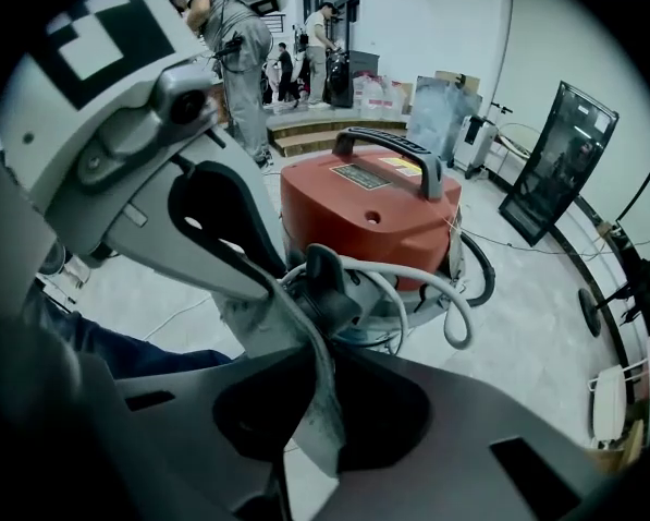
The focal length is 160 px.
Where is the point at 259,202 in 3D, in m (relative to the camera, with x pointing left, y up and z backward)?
(0.045, 0.041, -0.106)

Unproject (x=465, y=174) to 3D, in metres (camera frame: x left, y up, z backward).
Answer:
(-1.341, 0.828, -1.186)

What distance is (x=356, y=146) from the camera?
150.8 centimetres

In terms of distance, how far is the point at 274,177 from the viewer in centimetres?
109.4

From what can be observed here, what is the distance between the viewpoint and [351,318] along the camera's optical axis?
0.447ft

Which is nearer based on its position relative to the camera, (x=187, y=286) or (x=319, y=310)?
(x=319, y=310)

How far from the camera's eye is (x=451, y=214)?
0.139 metres

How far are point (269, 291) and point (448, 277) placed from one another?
0.204 metres

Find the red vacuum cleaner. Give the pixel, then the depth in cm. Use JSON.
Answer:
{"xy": [372, 219], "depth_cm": 12.4}

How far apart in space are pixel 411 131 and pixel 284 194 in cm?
222.7

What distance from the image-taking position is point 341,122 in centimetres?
154.6

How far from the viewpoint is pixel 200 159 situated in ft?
0.239

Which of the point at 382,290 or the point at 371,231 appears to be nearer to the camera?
the point at 371,231

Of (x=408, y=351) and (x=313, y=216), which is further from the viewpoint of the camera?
(x=408, y=351)

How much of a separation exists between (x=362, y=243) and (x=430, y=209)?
3.07 inches

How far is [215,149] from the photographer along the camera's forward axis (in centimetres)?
7.8

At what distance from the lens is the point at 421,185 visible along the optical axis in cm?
13.7

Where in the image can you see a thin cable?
[512, 243]

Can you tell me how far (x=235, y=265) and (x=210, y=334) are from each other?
0.611 meters
